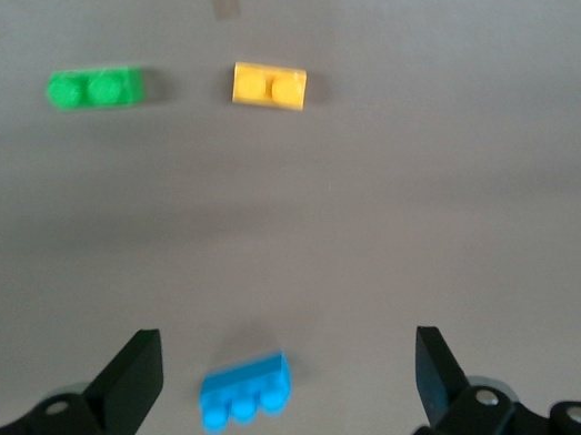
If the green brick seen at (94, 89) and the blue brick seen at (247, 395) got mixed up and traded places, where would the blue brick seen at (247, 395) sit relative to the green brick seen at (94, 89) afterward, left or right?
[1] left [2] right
1
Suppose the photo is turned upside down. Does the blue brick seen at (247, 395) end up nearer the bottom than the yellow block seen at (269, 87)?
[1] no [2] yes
1
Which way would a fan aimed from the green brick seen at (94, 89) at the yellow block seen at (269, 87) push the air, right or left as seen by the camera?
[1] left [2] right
2
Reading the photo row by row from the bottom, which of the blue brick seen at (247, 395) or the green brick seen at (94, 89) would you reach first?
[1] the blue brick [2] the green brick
1
